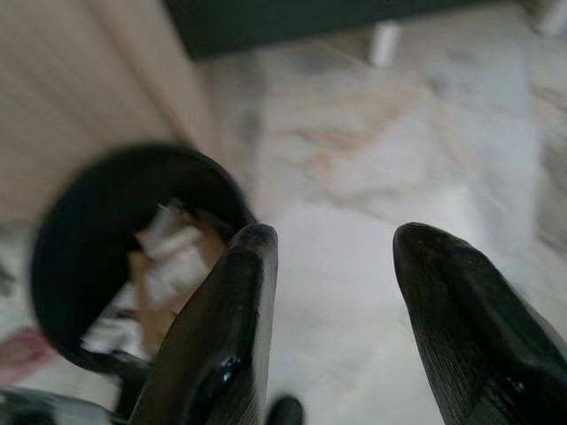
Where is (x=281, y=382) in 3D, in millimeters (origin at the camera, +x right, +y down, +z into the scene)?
(0, 305, 623)

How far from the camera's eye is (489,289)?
63 mm

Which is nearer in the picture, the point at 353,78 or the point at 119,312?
the point at 119,312

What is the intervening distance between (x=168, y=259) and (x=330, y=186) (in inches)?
14.34

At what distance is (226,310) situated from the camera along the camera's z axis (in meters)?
0.060

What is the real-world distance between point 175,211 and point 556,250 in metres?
0.673

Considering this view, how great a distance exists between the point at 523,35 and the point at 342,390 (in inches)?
34.29

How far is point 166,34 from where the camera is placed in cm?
47.5

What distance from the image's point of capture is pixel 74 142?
486 millimetres

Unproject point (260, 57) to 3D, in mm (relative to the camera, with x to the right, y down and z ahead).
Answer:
(-50, -352, 842)

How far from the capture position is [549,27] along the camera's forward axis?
2.723ft

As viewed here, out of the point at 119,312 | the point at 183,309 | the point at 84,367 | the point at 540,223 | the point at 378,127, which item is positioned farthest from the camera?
the point at 378,127

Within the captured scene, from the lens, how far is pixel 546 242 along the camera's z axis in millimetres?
653

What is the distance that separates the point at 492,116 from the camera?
78.8 centimetres

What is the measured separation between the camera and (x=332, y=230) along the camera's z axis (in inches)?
27.34

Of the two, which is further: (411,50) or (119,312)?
(411,50)

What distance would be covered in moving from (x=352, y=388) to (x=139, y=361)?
37.5cm
